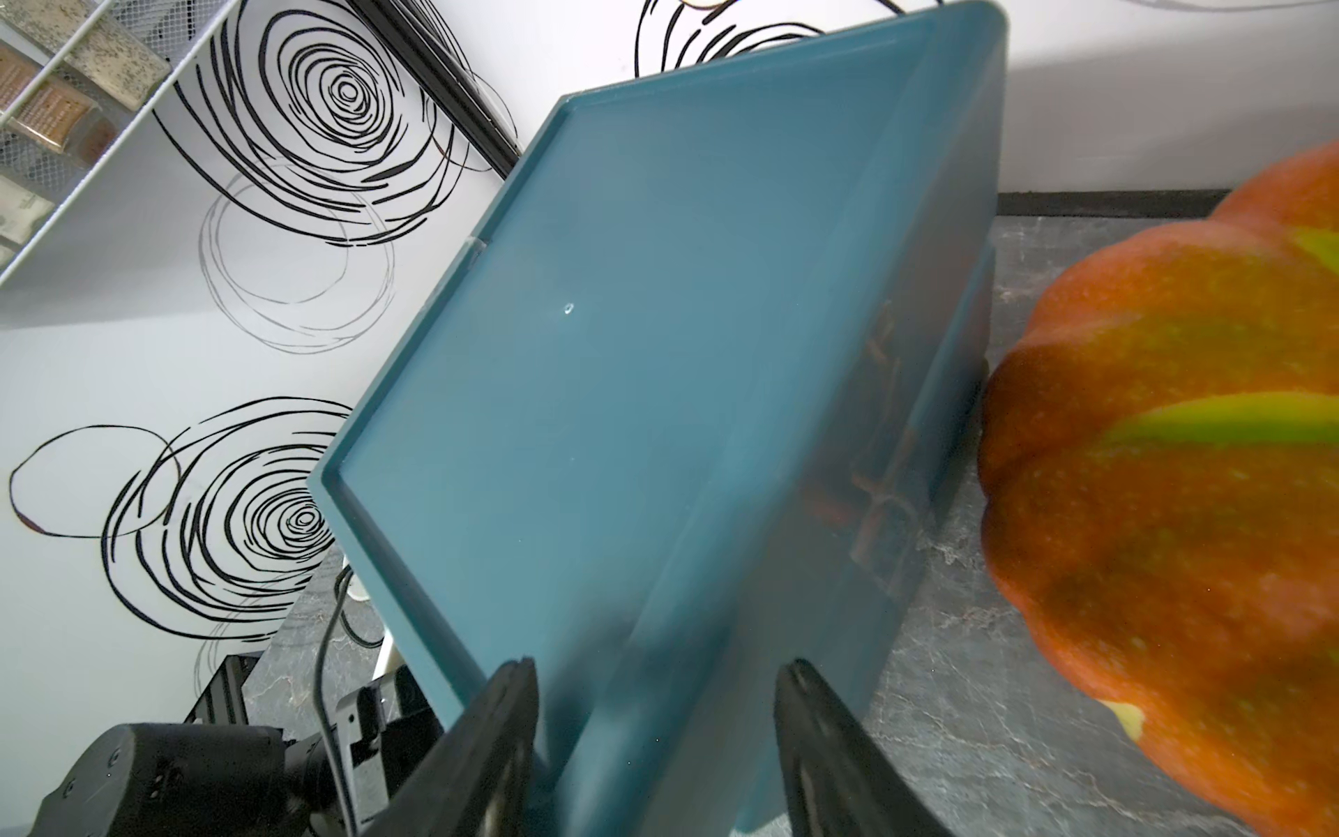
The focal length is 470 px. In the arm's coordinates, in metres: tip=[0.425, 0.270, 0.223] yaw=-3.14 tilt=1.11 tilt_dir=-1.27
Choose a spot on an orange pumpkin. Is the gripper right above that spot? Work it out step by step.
Orange pumpkin: pixel (1160, 440)
Going straight down, the gripper lands at: (658, 682)
Error right in the picture ~ 0.122 m
Error up in the picture ~ 0.063 m
Picture right, in the arm's axes = (cos(yaw), sin(yaw)) = (cos(-3.14), sin(-3.14)) = (-1.000, -0.002)
Picture up, in the arm's axes = (-sin(yaw), cos(yaw)) = (0.002, -1.000)
Move = error right * picture right + error up * picture up = 0.122 * (-1.000, -0.002) + 0.063 * (0.002, -1.000) = (-0.122, -0.063) m
New position = tip + move = (0.425, 0.270) + (-0.122, -0.063) = (0.303, 0.207) m
Length of the move = sqrt((-0.122)**2 + (-0.063)**2) = 0.137 m
Lined up (within 0.02 m)? 0.137 >= 0.02, so no
